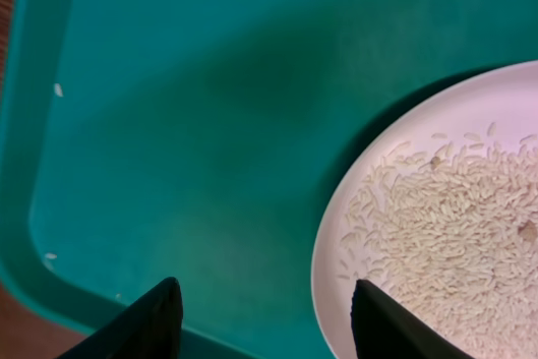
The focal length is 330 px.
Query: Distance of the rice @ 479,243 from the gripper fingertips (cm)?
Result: 11.9
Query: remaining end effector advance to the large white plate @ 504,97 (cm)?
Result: 7.1
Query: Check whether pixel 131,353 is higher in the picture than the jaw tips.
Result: no
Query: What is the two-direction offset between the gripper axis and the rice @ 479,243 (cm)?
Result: 10.1 right and 2.3 down
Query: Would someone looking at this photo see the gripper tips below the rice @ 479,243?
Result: yes
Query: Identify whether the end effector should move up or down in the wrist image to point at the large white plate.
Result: up
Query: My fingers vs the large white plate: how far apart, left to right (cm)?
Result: 10.2 right
